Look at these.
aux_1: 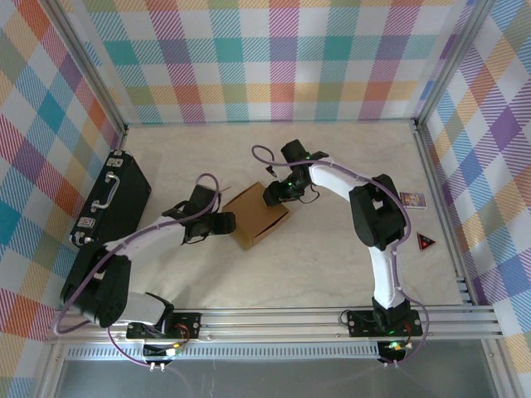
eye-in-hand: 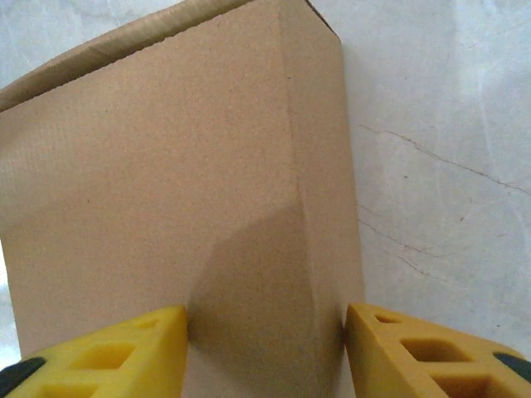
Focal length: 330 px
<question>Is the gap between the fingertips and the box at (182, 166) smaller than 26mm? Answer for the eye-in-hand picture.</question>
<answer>nope</answer>
